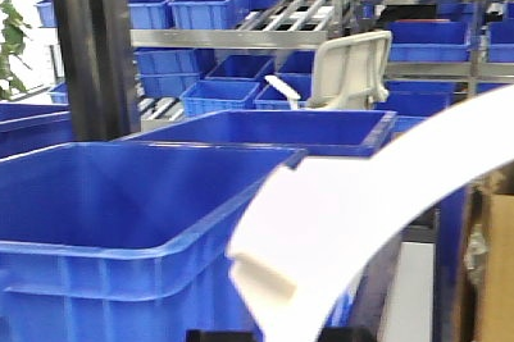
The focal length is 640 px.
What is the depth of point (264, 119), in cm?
120.8
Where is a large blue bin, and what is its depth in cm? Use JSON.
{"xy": [323, 133], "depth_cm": 118.1}
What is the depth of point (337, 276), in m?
0.103
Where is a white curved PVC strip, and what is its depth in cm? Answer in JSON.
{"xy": [318, 220], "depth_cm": 10.6}
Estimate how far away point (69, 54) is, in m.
0.963
